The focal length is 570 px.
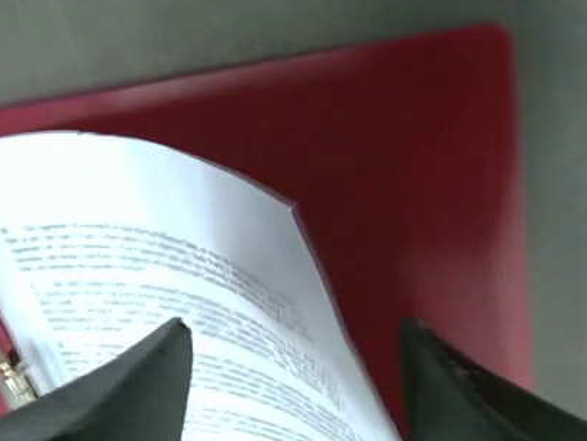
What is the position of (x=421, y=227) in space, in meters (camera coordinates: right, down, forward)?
(0.038, 0.002, 0.168)

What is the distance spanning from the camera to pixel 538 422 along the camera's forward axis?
80 millimetres

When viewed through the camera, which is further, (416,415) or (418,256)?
(418,256)

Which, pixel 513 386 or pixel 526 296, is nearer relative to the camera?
pixel 513 386

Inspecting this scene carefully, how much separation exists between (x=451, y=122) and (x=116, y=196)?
0.119 metres

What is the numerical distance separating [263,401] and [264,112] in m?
0.116

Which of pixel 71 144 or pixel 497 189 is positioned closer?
pixel 497 189

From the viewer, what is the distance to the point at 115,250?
8.50 inches

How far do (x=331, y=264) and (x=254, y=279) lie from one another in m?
0.030

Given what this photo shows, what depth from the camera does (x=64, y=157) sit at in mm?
206

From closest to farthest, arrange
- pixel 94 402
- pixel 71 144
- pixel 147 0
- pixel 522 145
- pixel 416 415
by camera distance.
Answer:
pixel 94 402
pixel 416 415
pixel 522 145
pixel 147 0
pixel 71 144

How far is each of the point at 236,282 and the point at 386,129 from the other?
0.255 feet

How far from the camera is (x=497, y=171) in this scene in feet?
0.503

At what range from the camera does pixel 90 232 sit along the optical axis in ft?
0.711

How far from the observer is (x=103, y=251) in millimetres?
219

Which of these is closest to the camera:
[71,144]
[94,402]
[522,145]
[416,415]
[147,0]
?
[94,402]

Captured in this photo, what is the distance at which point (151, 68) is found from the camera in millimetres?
178

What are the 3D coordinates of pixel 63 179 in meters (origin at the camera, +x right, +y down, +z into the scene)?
(-0.084, -0.015, 0.210)

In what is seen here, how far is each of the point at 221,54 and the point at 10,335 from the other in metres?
0.179

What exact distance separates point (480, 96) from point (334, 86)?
0.039 metres

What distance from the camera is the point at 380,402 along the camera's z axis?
7.96 inches

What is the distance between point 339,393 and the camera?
0.207 m

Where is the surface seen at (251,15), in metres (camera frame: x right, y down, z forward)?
(-0.011, -0.056, 0.160)
